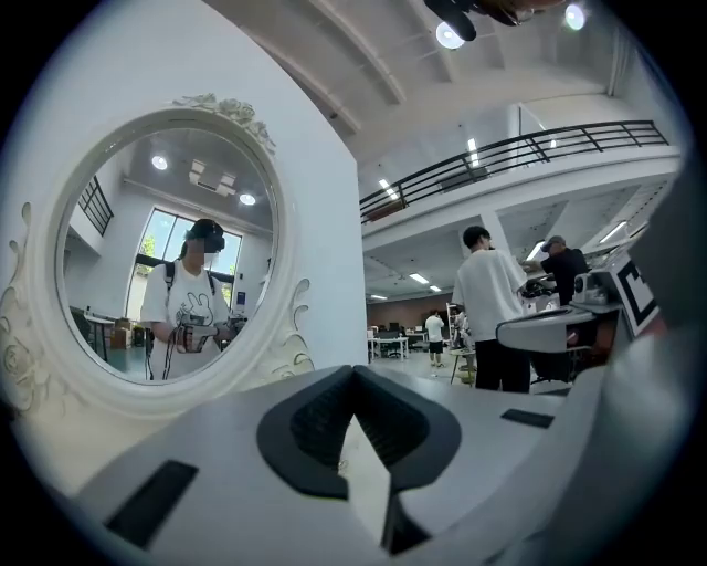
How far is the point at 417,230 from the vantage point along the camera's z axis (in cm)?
247.0

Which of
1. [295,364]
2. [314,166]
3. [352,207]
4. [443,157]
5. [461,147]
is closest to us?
[295,364]

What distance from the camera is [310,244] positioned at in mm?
489

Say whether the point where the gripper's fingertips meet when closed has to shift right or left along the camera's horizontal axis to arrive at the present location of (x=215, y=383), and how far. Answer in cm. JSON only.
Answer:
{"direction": "left", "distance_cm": 22.2}

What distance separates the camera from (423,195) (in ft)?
9.120

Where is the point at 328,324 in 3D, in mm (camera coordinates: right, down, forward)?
(-73, 139, 493)

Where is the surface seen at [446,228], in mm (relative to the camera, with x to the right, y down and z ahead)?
(1444, -779, 2288)

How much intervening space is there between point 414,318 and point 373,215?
4.106 m

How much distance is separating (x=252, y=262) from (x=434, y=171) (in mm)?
3692

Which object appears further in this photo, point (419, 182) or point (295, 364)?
point (419, 182)

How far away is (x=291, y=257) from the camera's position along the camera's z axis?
358 millimetres

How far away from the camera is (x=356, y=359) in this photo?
56.1 centimetres

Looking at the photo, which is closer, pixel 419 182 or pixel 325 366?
pixel 325 366

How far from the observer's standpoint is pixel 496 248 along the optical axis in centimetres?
169.8

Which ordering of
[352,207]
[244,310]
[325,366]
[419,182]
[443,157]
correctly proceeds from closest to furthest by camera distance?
[244,310]
[325,366]
[352,207]
[419,182]
[443,157]

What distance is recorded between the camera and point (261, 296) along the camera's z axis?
0.307 meters

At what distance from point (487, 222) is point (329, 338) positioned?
2.441 metres

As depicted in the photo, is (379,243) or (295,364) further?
(379,243)

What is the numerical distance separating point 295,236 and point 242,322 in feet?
0.734

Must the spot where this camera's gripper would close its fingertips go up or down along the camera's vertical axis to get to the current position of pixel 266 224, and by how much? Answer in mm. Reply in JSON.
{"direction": "up", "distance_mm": 184}

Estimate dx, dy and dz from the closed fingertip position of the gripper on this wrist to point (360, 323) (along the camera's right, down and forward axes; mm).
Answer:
(23, 118, 518)

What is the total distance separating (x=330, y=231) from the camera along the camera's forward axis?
1.896 ft

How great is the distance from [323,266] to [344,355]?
297 millimetres

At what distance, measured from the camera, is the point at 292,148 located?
18.05 inches

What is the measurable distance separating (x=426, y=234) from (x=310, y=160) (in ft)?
7.952

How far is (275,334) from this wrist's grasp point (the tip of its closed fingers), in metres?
0.251

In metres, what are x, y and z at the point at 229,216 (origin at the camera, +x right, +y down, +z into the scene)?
(-0.274, -0.140, 0.306)
